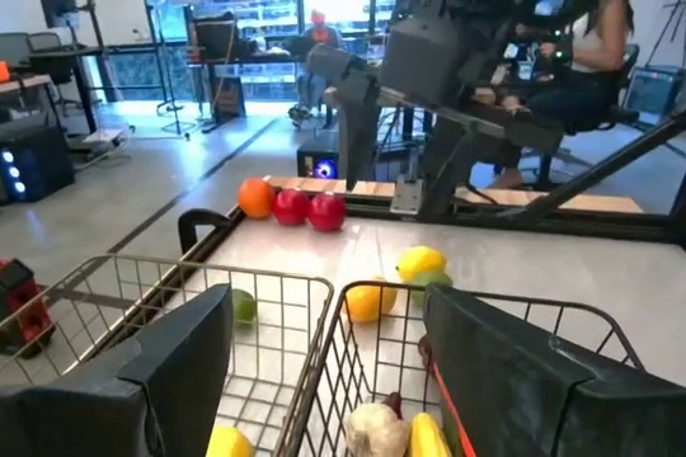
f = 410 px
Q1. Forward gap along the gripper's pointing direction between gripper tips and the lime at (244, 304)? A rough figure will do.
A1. 36 centimeters.

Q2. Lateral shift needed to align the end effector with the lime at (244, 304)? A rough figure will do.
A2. 7 centimeters left.

